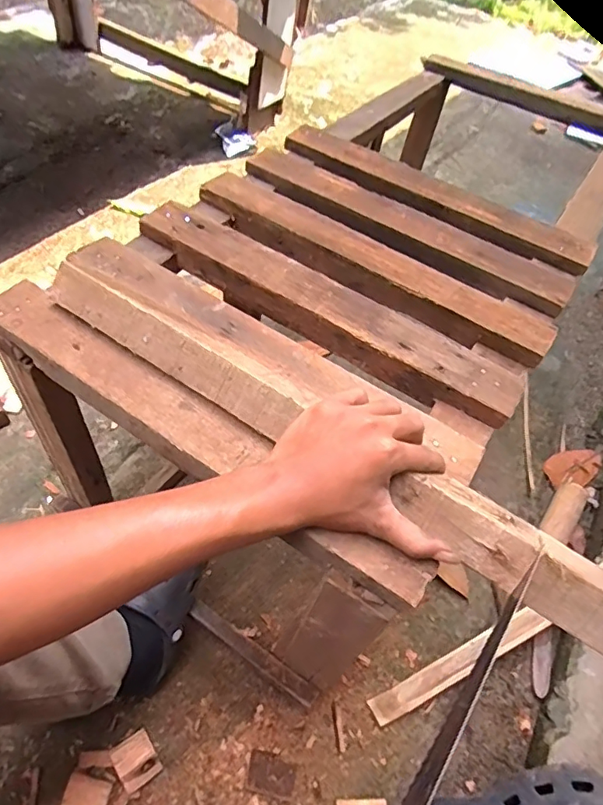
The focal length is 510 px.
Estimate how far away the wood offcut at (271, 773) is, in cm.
64.6
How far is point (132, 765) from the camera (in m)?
0.629
